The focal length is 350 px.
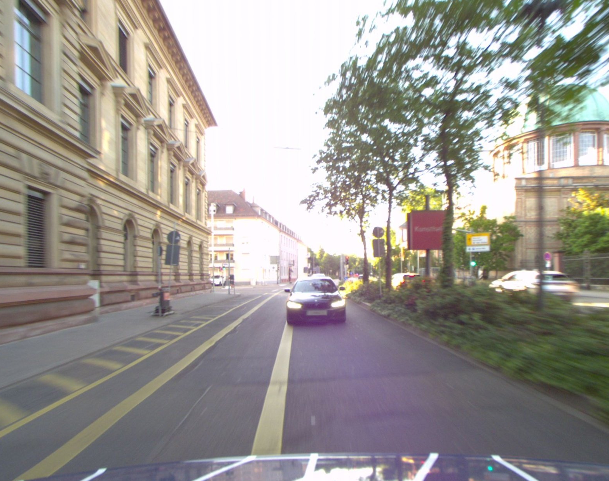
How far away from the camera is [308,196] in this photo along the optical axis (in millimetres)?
22058

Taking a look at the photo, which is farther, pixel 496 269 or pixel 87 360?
pixel 496 269

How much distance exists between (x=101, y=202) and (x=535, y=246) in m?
36.0

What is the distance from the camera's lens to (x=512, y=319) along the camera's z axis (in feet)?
19.6

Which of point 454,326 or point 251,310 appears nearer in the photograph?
point 454,326

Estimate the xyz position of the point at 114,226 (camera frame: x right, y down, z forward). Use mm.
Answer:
(-8181, -537, 15658)

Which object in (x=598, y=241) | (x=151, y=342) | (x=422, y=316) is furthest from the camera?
(x=598, y=241)

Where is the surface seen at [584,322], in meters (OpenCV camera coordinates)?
(4.43, 1.30, 5.35)

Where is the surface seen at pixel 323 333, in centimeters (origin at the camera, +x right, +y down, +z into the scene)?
(56, 264, 975)

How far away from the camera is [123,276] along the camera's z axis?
16121 millimetres

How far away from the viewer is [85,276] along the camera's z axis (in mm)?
11663

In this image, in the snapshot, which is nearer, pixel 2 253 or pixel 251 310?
pixel 2 253

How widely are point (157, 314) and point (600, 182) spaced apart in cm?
4034

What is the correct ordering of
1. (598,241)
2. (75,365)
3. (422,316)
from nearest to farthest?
(75,365), (422,316), (598,241)

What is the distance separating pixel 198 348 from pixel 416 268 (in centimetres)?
5563

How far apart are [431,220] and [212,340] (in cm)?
764

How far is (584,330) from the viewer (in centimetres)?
541

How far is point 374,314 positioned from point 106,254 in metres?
11.3

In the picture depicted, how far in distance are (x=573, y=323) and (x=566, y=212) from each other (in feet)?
115

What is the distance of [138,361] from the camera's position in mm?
7330

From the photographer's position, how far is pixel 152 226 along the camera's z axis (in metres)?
20.1

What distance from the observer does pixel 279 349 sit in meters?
7.83

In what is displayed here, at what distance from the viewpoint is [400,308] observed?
1161 centimetres
